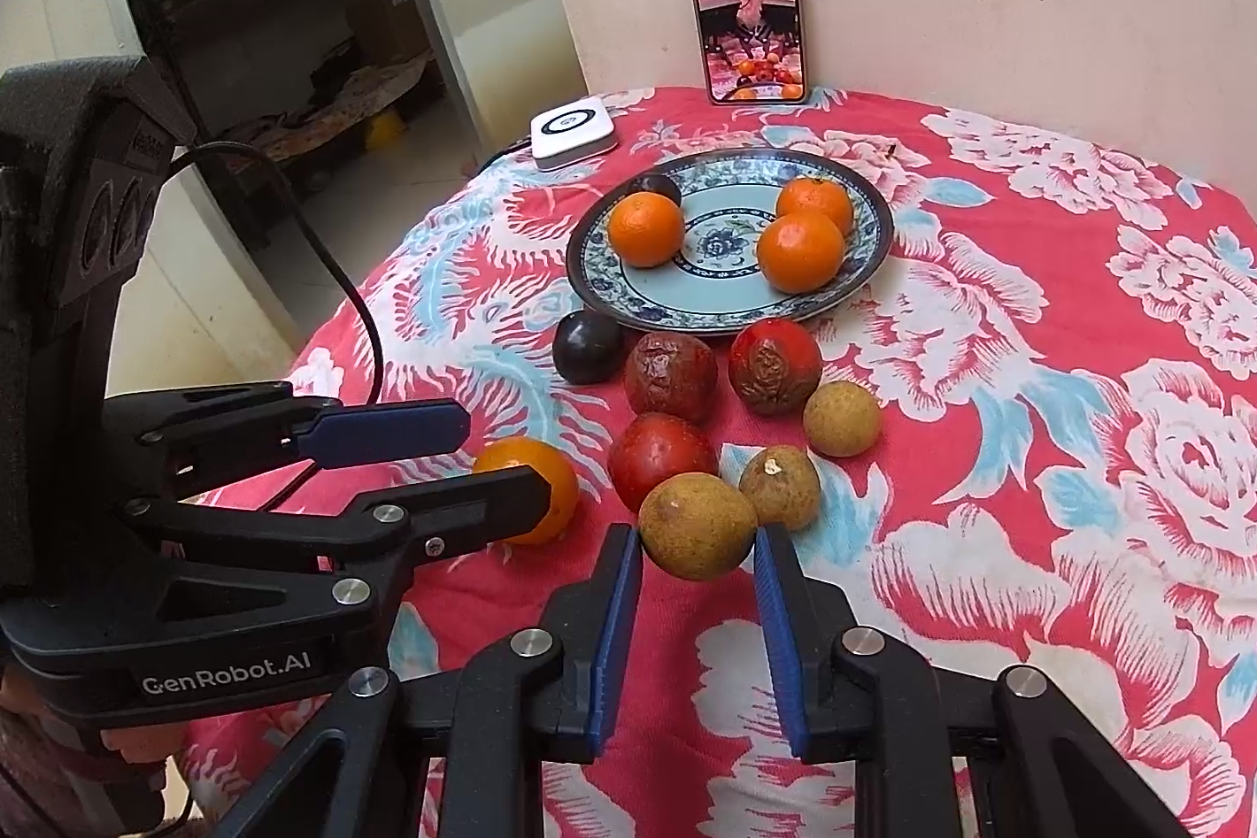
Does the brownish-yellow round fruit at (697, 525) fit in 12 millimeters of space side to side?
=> No.
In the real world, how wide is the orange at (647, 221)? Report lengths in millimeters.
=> Approx. 34 millimeters.
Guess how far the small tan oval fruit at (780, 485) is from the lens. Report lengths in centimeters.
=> Approx. 14.5 centimeters.
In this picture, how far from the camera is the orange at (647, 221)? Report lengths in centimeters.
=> Approx. 22.4 centimeters.
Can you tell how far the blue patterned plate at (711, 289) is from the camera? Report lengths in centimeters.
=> Approx. 22.7 centimeters.
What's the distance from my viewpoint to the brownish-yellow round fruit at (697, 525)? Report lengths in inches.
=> Approx. 4.5 inches.
